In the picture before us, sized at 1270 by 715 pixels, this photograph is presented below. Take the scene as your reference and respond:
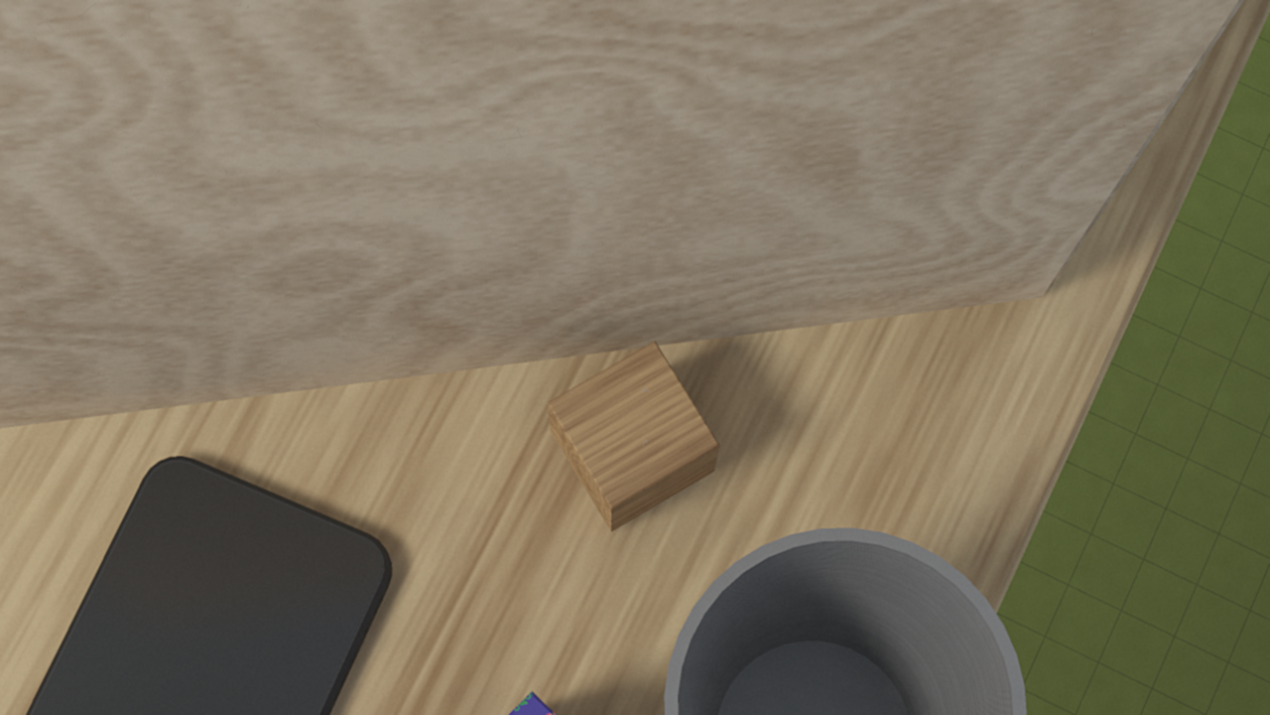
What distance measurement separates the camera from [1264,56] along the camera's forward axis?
1.38 m

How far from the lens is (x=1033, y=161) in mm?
489

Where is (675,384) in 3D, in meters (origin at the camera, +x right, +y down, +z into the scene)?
(0.010, 0.007, 0.561)

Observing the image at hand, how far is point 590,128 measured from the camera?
0.43 m

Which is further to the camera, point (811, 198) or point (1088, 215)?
point (1088, 215)

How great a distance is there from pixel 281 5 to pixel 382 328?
7.59 inches

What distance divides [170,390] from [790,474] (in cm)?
16.6

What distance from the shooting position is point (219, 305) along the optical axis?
51.1cm

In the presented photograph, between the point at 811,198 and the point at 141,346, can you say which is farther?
the point at 141,346

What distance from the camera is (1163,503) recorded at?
1303mm

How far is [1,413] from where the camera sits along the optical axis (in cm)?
57.5

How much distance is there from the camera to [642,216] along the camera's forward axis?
1.607 feet

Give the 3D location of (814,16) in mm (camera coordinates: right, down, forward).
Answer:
(32, -62, 394)

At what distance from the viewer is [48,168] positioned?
1.362ft

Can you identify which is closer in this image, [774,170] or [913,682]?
[774,170]

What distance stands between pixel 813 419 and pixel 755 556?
100mm

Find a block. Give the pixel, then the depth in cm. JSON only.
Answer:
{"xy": [633, 436], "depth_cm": 55.7}

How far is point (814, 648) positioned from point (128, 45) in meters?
0.28
